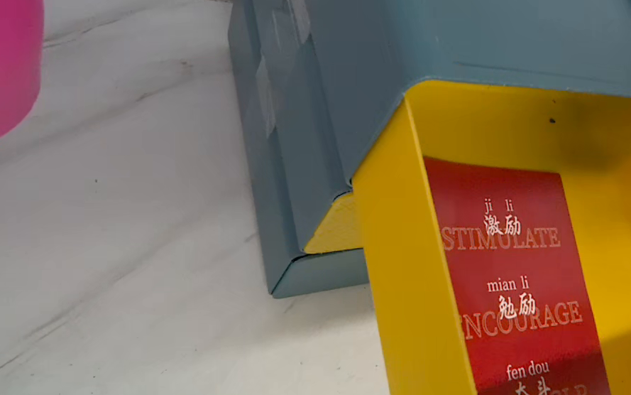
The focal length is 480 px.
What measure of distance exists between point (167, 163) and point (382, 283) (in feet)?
0.722

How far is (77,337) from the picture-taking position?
302 mm

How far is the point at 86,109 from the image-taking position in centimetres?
35.9

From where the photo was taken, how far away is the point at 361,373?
33.2 centimetres

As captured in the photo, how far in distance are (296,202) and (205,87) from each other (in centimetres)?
16.3

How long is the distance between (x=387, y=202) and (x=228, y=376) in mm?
185

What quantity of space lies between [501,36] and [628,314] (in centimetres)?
16.4

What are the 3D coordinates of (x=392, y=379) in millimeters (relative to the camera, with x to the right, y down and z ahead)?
(29, 63, 176)

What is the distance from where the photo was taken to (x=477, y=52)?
16.6 cm

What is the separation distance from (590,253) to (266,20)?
22.8cm

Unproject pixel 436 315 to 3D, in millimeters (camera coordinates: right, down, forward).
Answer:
(38, 35, 146)

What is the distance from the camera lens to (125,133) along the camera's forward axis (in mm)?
359

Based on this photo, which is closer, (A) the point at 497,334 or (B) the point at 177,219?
(A) the point at 497,334

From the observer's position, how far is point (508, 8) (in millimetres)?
184

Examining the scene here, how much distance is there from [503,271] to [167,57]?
0.294 m

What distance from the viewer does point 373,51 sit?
0.173 metres

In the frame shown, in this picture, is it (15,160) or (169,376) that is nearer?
(169,376)

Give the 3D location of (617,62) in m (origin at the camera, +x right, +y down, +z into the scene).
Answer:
(0.142, -0.060, 0.198)

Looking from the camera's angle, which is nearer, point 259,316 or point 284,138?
point 284,138

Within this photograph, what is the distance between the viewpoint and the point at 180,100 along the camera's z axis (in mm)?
381

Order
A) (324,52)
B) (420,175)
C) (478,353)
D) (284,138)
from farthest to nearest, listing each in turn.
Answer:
1. (284,138)
2. (324,52)
3. (478,353)
4. (420,175)

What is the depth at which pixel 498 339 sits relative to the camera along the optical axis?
0.647 feet

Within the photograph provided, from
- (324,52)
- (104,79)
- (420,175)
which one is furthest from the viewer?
(104,79)
